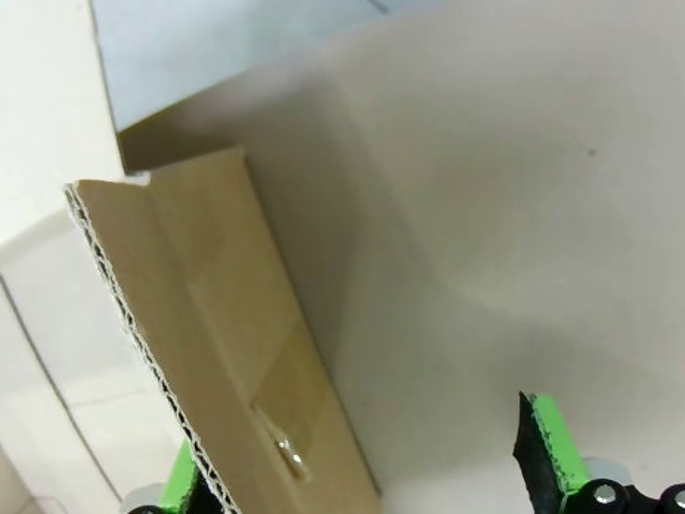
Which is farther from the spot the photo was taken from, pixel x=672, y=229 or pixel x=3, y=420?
pixel x=3, y=420
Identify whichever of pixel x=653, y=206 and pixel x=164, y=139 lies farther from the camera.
pixel x=164, y=139
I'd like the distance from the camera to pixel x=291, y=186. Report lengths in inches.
11.5
